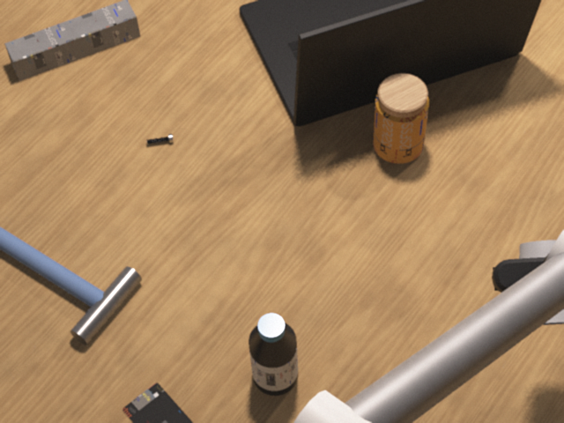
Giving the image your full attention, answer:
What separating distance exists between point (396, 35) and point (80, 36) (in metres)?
0.468

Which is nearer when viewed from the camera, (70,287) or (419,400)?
(419,400)

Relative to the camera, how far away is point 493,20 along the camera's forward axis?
5.147 feet

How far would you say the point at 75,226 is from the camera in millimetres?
1555

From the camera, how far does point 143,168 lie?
5.259 feet

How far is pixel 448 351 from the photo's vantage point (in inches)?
35.27

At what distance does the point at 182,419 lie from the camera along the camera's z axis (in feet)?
4.597

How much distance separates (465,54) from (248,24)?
1.063ft

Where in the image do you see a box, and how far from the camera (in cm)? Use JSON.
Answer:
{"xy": [72, 40], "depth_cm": 167.6}

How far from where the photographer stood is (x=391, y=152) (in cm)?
156.9

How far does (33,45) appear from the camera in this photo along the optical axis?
167.2 centimetres

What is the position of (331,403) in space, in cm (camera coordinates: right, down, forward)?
(3.6, 13.8, 84.1)

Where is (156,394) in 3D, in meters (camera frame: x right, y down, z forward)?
(-0.152, 0.222, 1.420)

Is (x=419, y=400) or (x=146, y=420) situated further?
(x=146, y=420)

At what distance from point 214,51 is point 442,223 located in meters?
0.433

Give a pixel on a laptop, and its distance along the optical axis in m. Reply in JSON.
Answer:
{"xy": [376, 45], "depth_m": 1.510}

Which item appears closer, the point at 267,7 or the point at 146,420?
the point at 146,420

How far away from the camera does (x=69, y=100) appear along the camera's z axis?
5.482 feet

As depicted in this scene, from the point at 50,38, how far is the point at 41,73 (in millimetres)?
55
